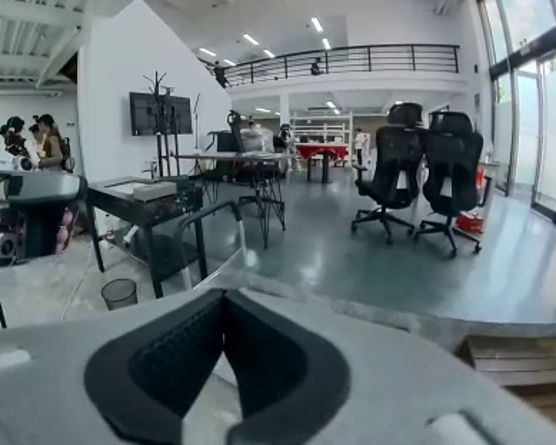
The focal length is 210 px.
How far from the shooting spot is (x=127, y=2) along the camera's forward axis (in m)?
1.044

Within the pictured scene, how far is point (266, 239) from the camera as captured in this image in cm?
182.7

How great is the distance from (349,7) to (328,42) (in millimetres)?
1681

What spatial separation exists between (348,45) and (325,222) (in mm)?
6525

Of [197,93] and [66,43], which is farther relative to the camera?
[197,93]

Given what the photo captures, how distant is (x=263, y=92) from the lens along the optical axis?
6.026m

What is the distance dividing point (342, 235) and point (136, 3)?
173.95 inches

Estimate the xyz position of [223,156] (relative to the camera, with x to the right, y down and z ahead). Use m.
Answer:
(-0.432, -0.533, 1.661)

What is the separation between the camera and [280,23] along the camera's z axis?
213.22 inches

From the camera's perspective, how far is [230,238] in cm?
198.2

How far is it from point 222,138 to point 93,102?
8.939ft

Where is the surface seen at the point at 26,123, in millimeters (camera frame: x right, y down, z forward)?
(-5020, -1820, 2204)

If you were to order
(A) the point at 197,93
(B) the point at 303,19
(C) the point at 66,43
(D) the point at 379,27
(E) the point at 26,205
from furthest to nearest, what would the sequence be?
1. (B) the point at 303,19
2. (D) the point at 379,27
3. (A) the point at 197,93
4. (C) the point at 66,43
5. (E) the point at 26,205

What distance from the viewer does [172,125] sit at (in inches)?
119.65

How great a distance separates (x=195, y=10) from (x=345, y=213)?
305.46 inches

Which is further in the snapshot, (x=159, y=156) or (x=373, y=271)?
(x=159, y=156)

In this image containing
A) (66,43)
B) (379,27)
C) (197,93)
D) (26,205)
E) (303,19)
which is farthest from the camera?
(303,19)

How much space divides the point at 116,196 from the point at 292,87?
20.525 feet

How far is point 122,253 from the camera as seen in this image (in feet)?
6.426

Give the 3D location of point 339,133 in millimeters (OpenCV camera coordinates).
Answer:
(1998, -2671, 6437)

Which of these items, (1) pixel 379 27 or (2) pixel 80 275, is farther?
(1) pixel 379 27

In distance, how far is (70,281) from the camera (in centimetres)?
140.0

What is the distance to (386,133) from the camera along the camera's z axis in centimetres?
166.5
